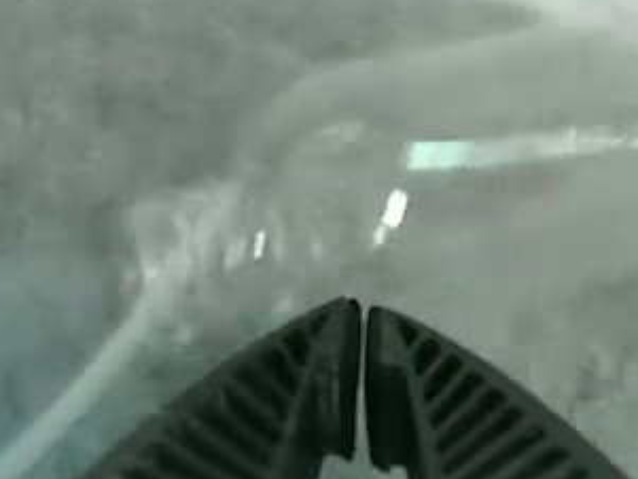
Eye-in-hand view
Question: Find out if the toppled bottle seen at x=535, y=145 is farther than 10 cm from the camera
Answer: Yes.

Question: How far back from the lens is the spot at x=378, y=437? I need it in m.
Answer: 0.121 m.

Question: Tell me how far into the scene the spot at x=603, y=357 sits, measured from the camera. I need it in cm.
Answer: 14.9 cm.

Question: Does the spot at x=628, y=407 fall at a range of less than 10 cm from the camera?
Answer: No.

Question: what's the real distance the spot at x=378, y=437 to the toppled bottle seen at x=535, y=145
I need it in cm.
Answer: 7.7 cm.

